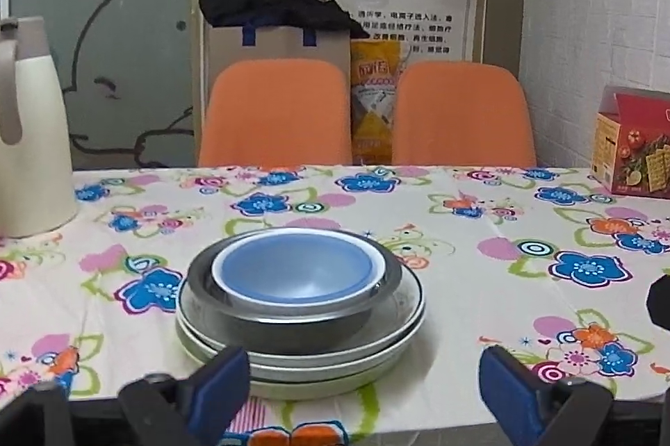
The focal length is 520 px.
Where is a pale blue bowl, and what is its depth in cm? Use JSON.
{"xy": [280, 270], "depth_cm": 38.0}
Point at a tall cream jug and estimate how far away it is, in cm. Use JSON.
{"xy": [17, 94], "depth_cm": 46.1}
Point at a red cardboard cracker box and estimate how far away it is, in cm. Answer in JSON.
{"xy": [659, 144], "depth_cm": 70.4}
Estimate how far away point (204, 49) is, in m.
1.53
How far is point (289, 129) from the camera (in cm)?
119.4
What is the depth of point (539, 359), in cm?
35.7
